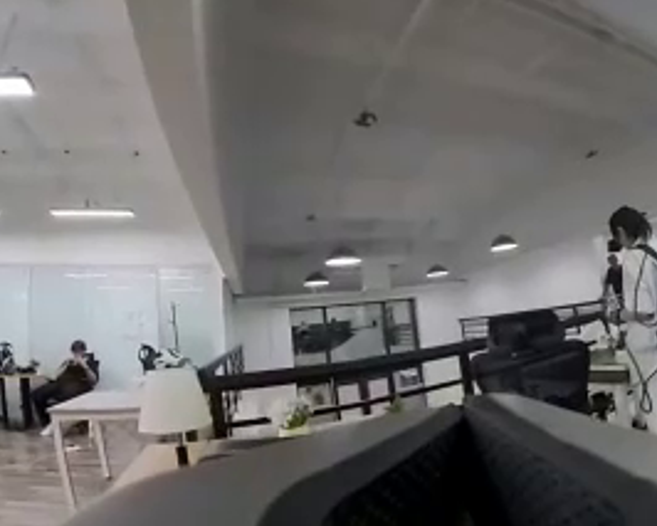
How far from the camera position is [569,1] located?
183.7 centimetres

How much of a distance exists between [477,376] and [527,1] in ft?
7.978

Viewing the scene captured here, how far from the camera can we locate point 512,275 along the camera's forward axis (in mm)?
5042

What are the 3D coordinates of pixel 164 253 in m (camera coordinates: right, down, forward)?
(-2.220, -0.107, 5.123)

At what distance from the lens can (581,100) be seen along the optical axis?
299.8 centimetres

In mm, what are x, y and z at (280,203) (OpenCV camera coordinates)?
(-659, -784, 5080)

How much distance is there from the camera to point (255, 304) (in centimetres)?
567.7

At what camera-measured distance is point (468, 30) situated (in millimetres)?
2309

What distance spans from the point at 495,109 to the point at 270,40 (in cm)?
223.6

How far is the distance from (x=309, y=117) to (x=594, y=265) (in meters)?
4.560

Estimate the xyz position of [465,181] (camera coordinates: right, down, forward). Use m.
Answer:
(1.807, -1.099, 4.672)

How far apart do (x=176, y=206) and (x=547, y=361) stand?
200.78 inches

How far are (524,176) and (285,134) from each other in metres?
3.293

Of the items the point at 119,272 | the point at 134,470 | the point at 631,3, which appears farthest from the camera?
the point at 119,272

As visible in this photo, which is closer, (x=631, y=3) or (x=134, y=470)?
(x=134, y=470)

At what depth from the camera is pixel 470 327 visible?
5.007 m

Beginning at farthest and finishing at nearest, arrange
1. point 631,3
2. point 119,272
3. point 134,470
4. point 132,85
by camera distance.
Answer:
point 119,272 > point 132,85 > point 631,3 > point 134,470

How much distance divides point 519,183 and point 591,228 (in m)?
1.232

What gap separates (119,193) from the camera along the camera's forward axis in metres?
5.008

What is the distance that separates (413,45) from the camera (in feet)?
8.236

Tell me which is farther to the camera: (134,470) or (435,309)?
(435,309)

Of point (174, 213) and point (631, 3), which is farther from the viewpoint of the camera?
point (174, 213)

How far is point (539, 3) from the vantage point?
6.270ft
